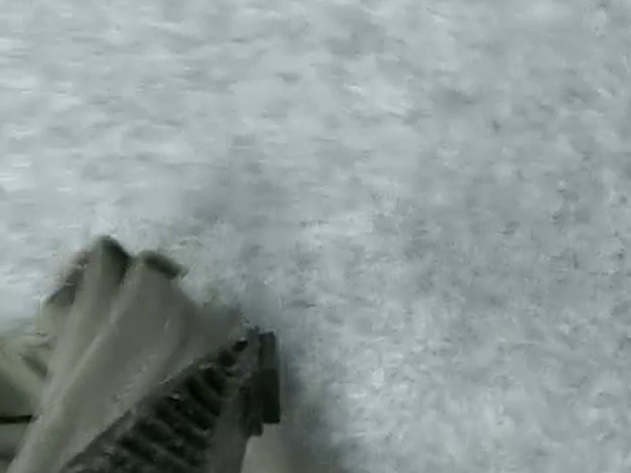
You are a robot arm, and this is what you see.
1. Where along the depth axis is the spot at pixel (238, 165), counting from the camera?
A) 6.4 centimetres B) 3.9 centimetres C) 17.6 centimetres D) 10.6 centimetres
C)
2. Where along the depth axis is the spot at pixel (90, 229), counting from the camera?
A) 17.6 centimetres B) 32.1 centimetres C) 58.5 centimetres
A)
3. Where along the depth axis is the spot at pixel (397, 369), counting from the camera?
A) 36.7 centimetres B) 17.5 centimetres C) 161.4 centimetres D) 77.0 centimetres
B)
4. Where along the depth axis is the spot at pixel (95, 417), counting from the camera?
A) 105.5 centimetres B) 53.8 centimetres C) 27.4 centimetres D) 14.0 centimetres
D)
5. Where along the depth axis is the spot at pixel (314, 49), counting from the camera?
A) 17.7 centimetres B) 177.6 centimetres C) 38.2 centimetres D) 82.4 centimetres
A)
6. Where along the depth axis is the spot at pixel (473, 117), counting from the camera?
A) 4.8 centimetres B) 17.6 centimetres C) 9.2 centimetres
B)
